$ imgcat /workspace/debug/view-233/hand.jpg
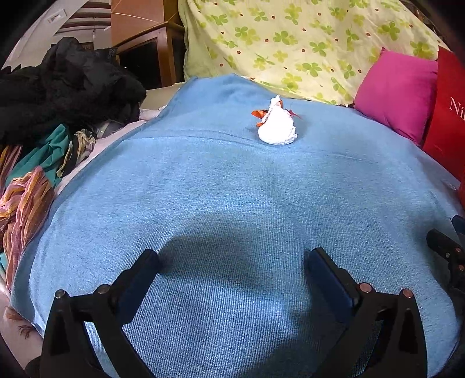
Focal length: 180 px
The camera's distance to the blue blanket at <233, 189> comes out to 6.1 inches.
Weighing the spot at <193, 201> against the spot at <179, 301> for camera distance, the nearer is the spot at <179, 301>.
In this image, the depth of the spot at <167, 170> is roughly 7.4 inches.
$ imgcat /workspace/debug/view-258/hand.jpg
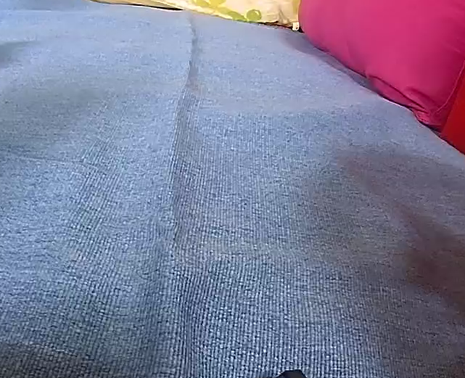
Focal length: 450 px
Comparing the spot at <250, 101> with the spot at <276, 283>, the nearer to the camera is the spot at <276, 283>.
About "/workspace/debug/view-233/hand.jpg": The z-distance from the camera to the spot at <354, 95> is 24.0 inches.
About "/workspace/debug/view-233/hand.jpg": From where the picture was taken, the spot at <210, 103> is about 18.2 inches away.
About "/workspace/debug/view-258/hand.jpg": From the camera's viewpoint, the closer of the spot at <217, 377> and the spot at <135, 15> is the spot at <217, 377>.
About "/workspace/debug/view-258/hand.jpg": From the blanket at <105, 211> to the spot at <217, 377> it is 3.0 inches.
